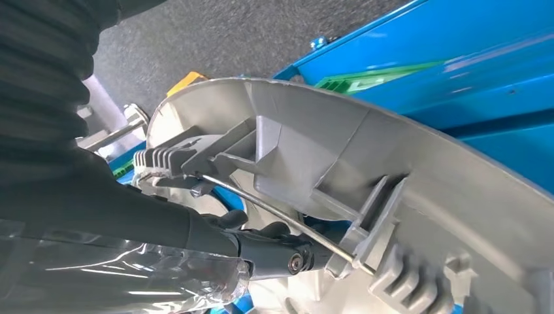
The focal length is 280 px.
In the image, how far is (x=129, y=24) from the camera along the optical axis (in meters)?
1.317

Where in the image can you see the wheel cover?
[366, 171]
